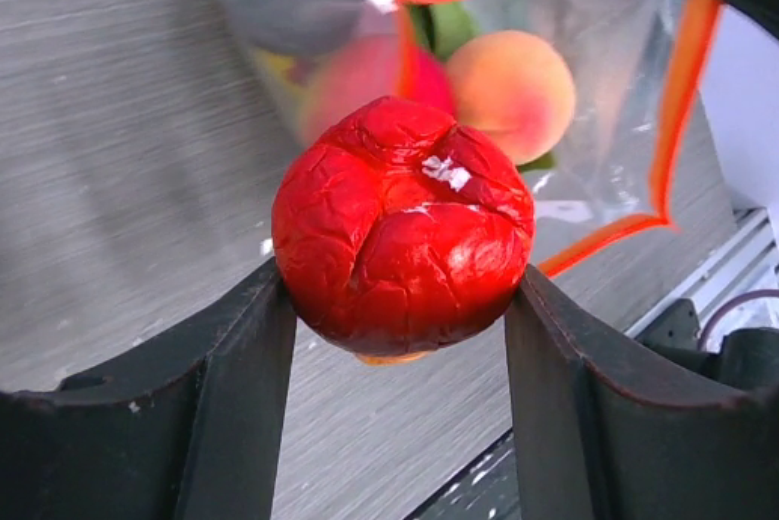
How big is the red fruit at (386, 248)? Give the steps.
Actual size ≈ 5.5 cm
Edge pixels: (310, 325), (492, 143)
Apparent size = sqrt((492 - 310)^2 + (325 - 143)^2) = 257 px
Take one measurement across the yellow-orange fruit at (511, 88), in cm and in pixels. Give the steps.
Actual size ≈ 6.9 cm
Edge pixels: (458, 49), (565, 127)
Apparent size = sqrt((565 - 458)^2 + (127 - 49)^2) = 132 px
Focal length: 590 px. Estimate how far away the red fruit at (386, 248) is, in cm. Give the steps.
Distance from the camera = focal length * actual size / apparent size = 590 * 5.5 / 257 = 12.6 cm
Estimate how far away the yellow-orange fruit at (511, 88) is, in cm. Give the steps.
Distance from the camera = focal length * actual size / apparent size = 590 * 6.9 / 132 = 30.8 cm
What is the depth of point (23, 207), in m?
0.265
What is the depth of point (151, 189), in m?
0.298
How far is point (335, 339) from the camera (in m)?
0.123
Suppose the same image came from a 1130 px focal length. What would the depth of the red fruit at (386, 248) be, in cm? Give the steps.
Distance from the camera = focal length * actual size / apparent size = 1130 * 5.5 / 257 = 24.2 cm
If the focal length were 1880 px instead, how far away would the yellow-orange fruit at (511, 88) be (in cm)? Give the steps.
Distance from the camera = focal length * actual size / apparent size = 1880 * 6.9 / 132 = 98.3 cm
